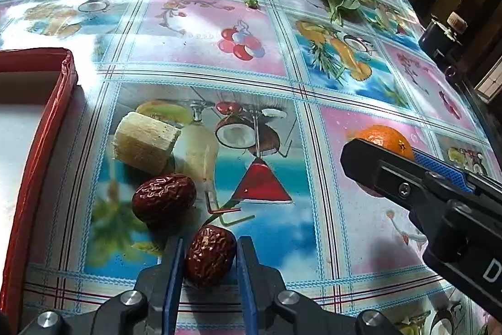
Not the length, the width: how wide is the brown fruit at (208, 259) (cm)? Tell me briefly.
Roughly 2.0 cm.

